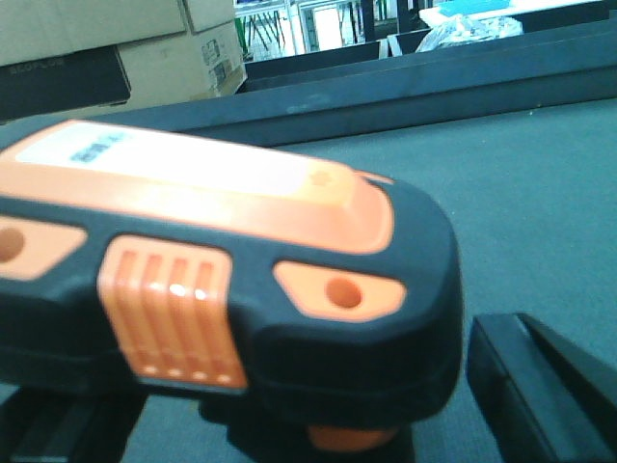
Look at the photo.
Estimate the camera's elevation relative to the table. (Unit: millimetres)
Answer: 214 mm.
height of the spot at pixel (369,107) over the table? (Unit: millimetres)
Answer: 33 mm.
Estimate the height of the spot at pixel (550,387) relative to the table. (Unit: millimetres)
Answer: 141 mm.
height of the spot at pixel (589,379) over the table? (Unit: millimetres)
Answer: 147 mm.
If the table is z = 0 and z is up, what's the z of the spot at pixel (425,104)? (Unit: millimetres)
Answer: 25 mm.
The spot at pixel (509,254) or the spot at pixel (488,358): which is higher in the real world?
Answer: The spot at pixel (488,358).
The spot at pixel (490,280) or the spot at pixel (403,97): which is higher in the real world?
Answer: The spot at pixel (403,97).
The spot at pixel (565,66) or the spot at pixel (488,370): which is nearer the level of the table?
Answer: The spot at pixel (565,66).
